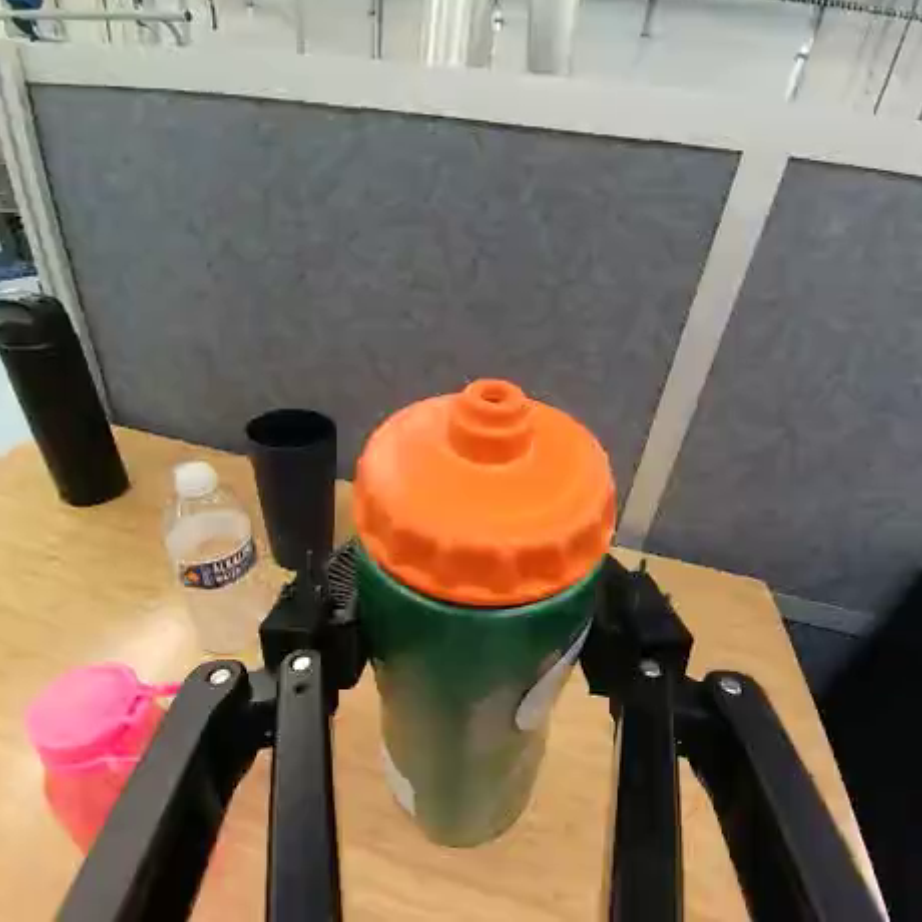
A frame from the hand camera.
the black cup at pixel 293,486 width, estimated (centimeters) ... 7.2
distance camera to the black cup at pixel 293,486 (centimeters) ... 47.8
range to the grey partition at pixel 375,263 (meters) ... 0.570
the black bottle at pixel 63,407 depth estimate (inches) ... 20.9
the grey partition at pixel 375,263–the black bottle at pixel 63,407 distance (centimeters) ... 38.9
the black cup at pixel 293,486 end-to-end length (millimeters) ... 177
